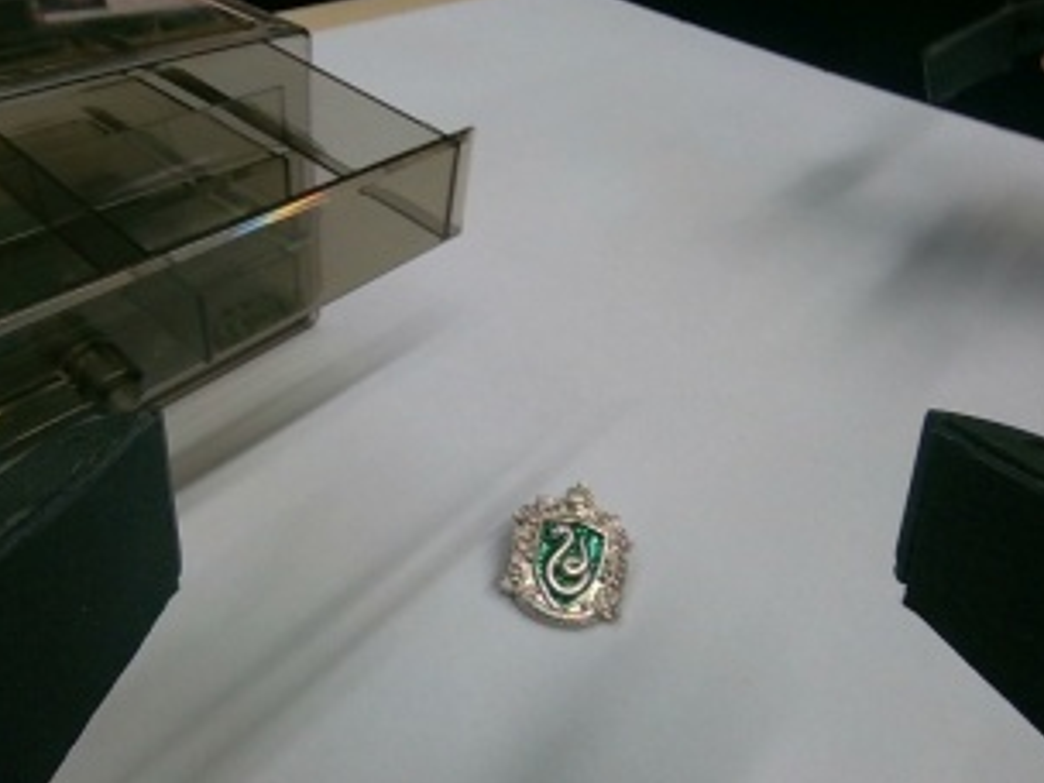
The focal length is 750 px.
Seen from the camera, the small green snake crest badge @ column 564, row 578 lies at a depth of 20.3 centimetres.
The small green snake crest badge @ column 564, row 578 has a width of 3.3 centimetres.
